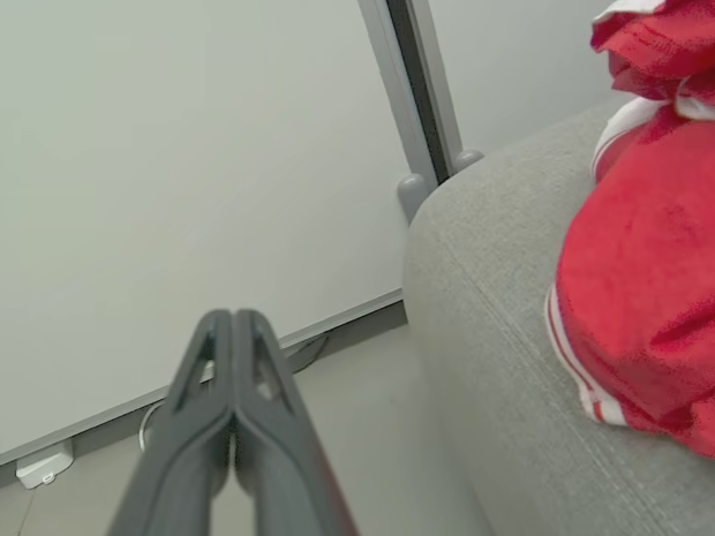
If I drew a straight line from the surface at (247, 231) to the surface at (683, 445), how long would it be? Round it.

60 cm

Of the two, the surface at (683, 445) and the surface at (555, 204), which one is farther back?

the surface at (555, 204)

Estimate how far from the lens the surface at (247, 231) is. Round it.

76 cm

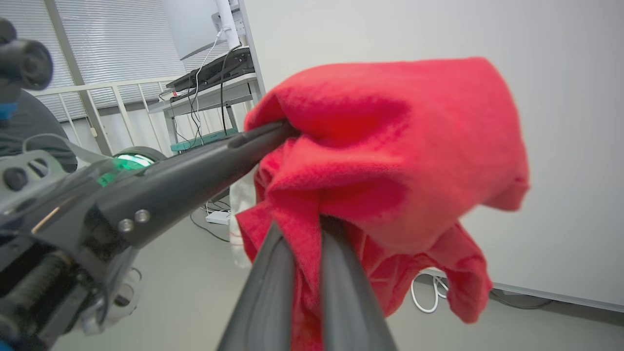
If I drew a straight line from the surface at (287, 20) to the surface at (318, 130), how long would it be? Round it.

74 cm

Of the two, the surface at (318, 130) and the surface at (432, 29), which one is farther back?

the surface at (432, 29)

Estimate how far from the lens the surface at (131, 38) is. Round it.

186 cm

